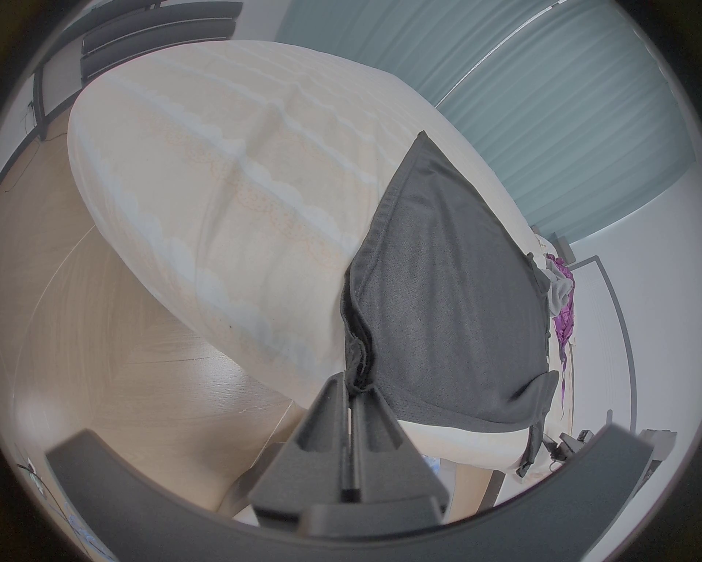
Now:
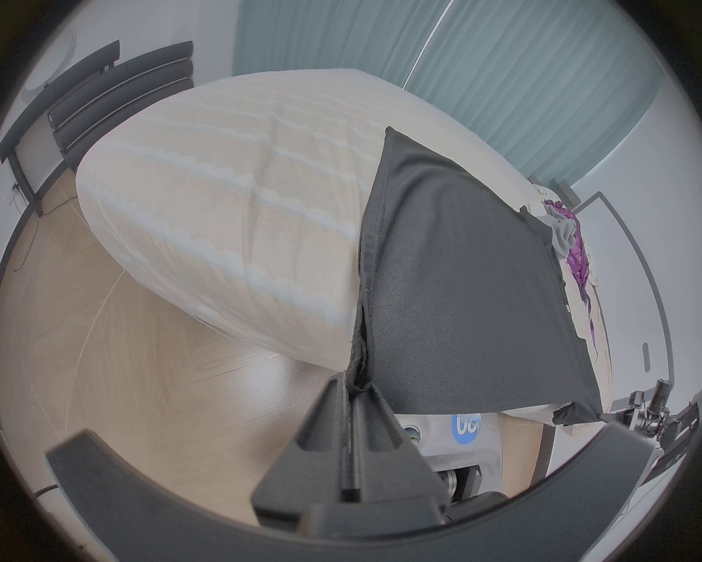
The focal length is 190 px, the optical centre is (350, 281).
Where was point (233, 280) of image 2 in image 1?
[178, 284]
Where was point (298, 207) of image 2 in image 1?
[293, 199]
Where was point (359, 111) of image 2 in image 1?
[391, 112]
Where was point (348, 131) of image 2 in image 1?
[376, 127]
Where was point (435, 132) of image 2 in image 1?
[460, 158]
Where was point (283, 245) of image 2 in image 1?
[258, 251]
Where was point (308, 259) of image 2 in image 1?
[288, 280]
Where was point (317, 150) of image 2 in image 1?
[336, 136]
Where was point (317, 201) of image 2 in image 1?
[322, 197]
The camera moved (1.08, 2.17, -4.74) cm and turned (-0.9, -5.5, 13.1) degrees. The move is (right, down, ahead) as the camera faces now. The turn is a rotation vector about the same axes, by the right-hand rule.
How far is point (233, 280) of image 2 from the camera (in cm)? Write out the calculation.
In image 1: (178, 284)
Lens distortion: too large to triangulate
Estimated depth ≈ 13.9 cm
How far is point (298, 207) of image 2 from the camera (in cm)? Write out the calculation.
In image 1: (293, 199)
Lens distortion: small
With the camera's turn undone = (293, 199) rotated by (0.9, 5.5, -13.1) degrees = (295, 211)
Shift in y = 211 − 207 = 4 px, too small to triangulate
Estimated depth ≈ 16.7 cm
